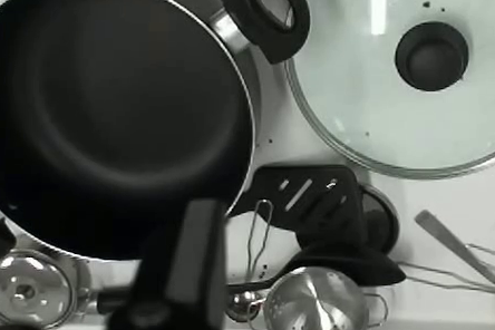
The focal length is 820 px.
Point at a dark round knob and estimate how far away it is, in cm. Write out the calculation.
Location: (432, 50)
Edge pixels: (400, 72), (464, 39)
Size in the image = √((464 − 400)² + (72 − 39)²) = 72 px
Actual size ≈ 6.1 cm
Depth = focal length × actual size / size in the image = 820 × 6.1 / 72 = 69.5 cm
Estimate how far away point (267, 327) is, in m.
0.830
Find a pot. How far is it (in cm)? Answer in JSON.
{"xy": [105, 91], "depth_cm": 75.8}
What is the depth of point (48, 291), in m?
0.829
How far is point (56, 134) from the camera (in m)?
0.763
